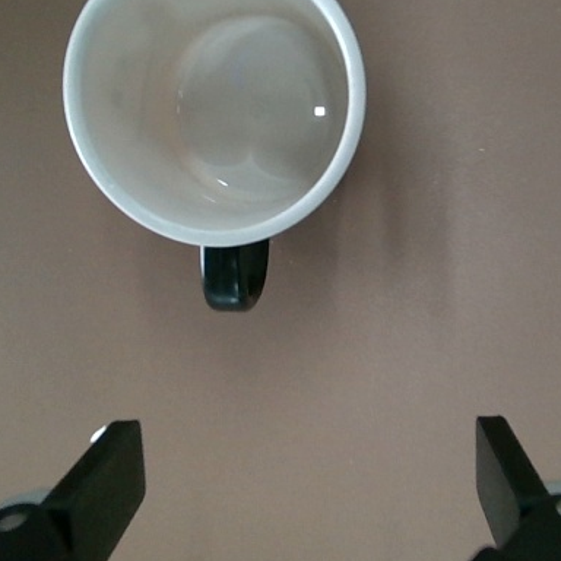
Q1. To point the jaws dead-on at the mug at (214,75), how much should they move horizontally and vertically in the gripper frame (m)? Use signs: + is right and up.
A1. -0.050, +0.114

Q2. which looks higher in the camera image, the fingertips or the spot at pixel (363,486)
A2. The fingertips

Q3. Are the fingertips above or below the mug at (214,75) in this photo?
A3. Below

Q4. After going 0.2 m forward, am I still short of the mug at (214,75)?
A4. No

